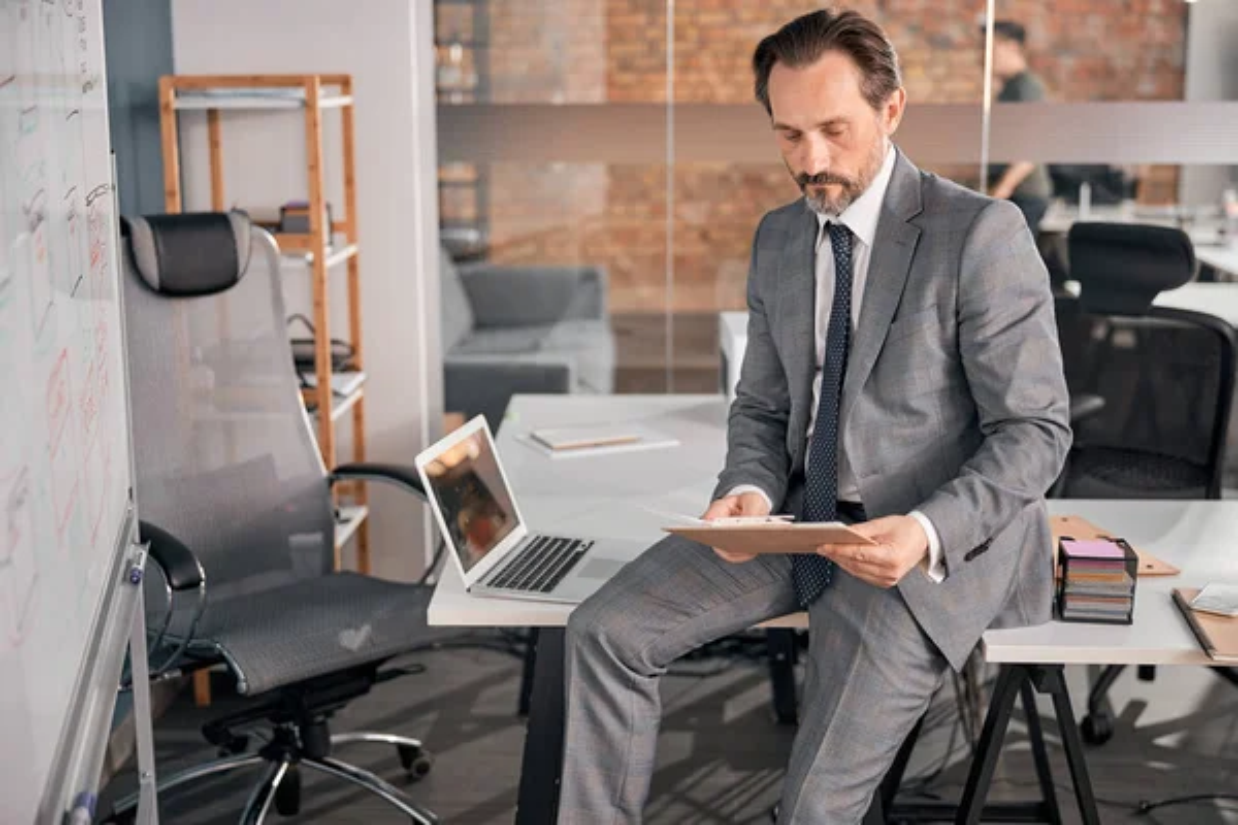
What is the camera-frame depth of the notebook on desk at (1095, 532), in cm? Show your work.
Edges: (1051, 527), (1179, 568)
Actual size across the view ~ 23.2 cm
Size in pixels = sqrt((1179 - 1051)**2 + (568 - 527)**2) = 134 px
Focal length ~ 1560 px
Depth = focal length * actual size / size in pixels = 1560 * 23.2 / 134 = 270.1 cm
